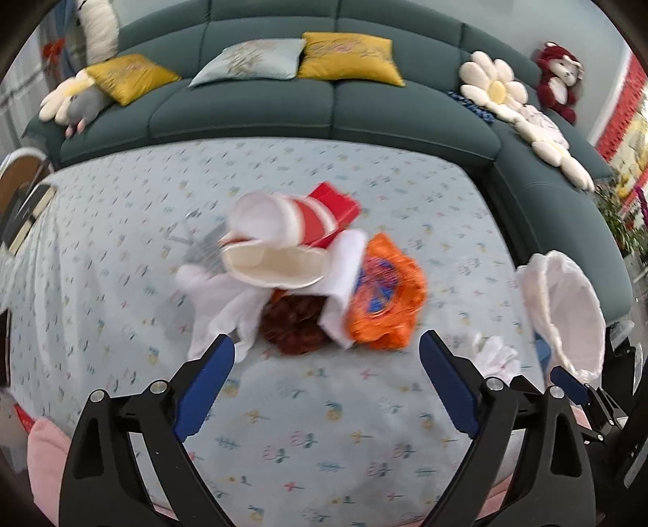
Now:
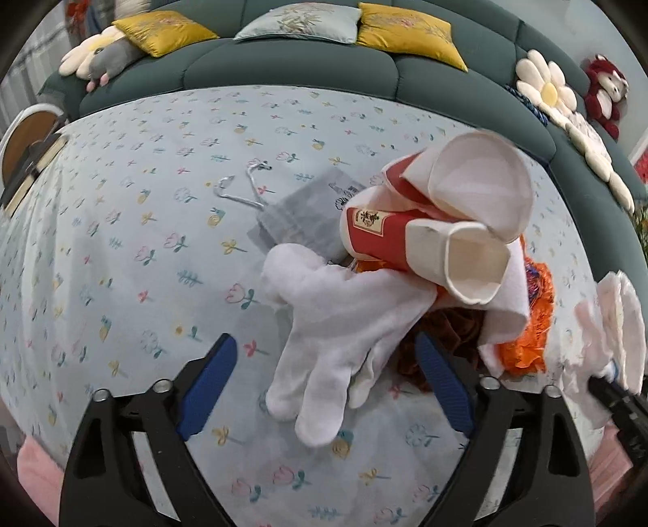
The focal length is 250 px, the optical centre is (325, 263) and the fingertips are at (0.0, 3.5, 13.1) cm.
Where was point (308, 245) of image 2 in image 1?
[216, 265]
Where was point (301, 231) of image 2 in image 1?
[212, 255]
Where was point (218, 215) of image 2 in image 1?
[166, 250]
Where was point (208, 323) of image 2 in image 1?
[160, 316]
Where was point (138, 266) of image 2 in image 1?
[120, 287]
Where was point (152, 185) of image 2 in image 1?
[126, 232]
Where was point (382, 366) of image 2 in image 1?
[252, 334]
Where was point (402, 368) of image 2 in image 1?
[268, 337]
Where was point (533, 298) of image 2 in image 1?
[394, 286]
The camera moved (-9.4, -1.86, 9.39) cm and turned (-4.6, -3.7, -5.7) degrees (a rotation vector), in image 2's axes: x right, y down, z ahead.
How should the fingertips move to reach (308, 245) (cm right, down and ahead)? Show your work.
Same point in image 1: (216, 265)
Lens distortion: too large to triangulate
Depth by eye: about 18.5 cm
Right of the camera = (x - centre x) * depth / focal length = (308 - 325) * 18.5 / 250 = -1.3 cm
Down from the camera = (y - centre y) * depth / focal length = (245 - 263) * 18.5 / 250 = -1.3 cm
Offset = (right, down, depth) - fingertips = (-1.3, -1.3, 18.5) - (0.0, 3.5, 13.1) = (-1.3, -4.8, 5.4) cm
Between the fingers? no
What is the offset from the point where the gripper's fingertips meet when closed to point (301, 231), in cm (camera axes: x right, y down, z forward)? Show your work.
Same point in image 1: (212, 255)
Lens distortion: too large to triangulate
Depth by eye: about 19.0 cm
Right of the camera = (x - centre x) * depth / focal length = (301 - 325) * 19.0 / 250 = -1.8 cm
Down from the camera = (y - centre y) * depth / focal length = (231 - 263) * 19.0 / 250 = -2.4 cm
Offset = (right, down, depth) - fingertips = (-1.8, -2.4, 19.0) - (0.0, 3.5, 13.1) = (-1.8, -5.9, 5.9) cm
Between the fingers? no
